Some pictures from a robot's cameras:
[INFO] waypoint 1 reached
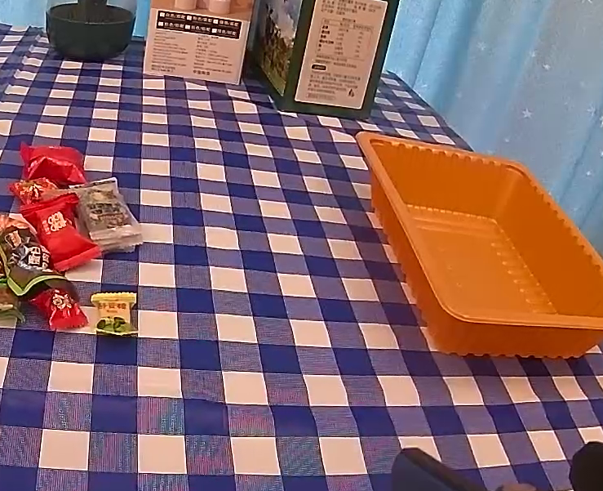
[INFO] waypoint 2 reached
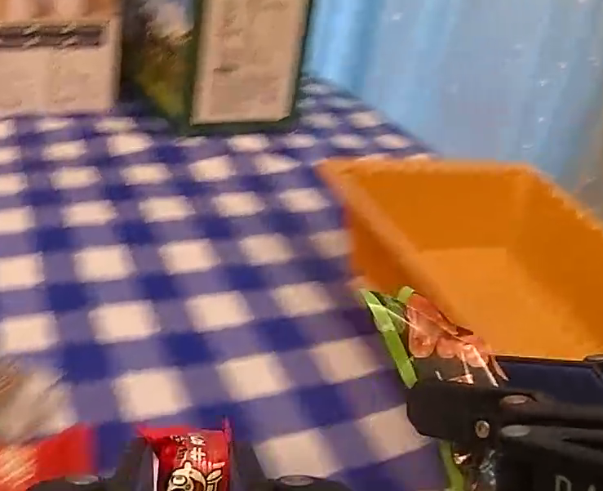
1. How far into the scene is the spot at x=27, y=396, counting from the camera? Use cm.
24.3 cm.
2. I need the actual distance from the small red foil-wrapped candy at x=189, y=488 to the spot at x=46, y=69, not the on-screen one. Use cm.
49.9 cm.
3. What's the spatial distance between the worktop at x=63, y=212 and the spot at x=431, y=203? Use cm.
26.4 cm.
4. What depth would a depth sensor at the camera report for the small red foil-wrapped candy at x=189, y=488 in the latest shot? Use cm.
13.1 cm.
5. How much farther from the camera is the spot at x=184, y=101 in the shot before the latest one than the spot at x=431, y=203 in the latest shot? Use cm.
28.5 cm.
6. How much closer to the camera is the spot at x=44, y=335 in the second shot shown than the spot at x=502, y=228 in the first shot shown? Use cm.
36.5 cm.
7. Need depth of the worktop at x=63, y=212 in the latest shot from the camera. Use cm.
39.5 cm.
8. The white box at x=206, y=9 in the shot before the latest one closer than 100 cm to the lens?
Yes.
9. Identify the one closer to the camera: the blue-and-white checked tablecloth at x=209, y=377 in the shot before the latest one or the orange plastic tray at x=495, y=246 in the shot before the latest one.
The blue-and-white checked tablecloth.
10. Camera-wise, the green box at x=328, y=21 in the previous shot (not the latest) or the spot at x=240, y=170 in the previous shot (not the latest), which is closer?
The spot at x=240, y=170 in the previous shot (not the latest).
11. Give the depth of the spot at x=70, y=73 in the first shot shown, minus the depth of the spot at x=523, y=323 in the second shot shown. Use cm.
32.4 cm.
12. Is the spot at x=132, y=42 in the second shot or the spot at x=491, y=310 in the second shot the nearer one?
The spot at x=491, y=310 in the second shot.
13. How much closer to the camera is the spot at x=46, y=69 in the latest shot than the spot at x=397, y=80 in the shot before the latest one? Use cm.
49.9 cm.
